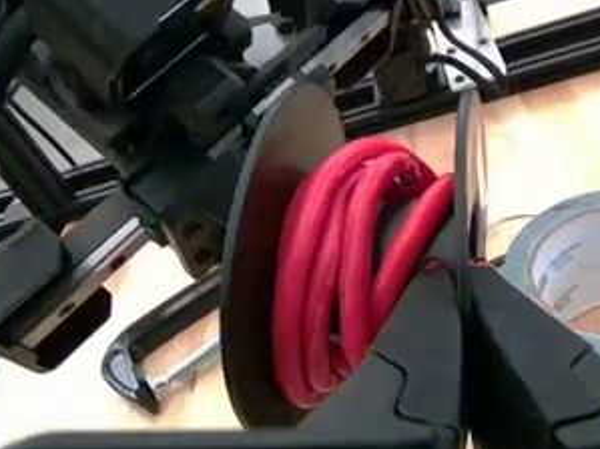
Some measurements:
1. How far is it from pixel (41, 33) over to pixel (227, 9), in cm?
My estimate is 5 centimetres.
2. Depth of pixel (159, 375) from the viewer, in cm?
That's 45 centimetres.
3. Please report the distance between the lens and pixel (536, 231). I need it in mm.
I'd estimate 320 millimetres.
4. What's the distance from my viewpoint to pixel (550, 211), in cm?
About 33 centimetres from the camera.
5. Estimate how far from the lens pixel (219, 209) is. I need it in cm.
Close to 20 centimetres.
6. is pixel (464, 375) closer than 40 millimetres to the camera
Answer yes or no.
no
